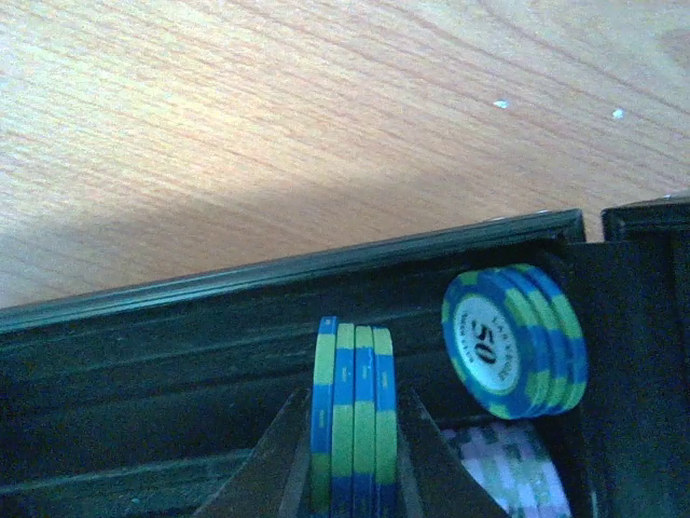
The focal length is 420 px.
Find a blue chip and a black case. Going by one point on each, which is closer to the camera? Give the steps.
Blue chip: pixel (492, 329), depth ~ 11.0 cm
Black case: pixel (142, 391), depth ~ 13.9 cm
Compare the depths: 11.0 < 13.9
Closer: blue chip
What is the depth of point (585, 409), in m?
0.101
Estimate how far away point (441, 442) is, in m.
0.065
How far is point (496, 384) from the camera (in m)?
0.112
